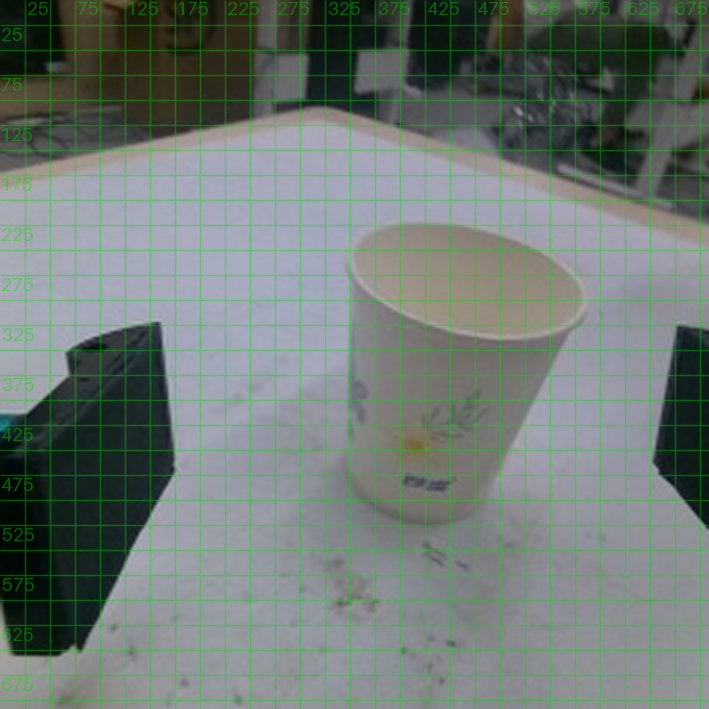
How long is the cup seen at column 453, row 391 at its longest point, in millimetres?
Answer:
98 millimeters
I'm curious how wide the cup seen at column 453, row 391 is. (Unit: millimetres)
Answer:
58 millimeters
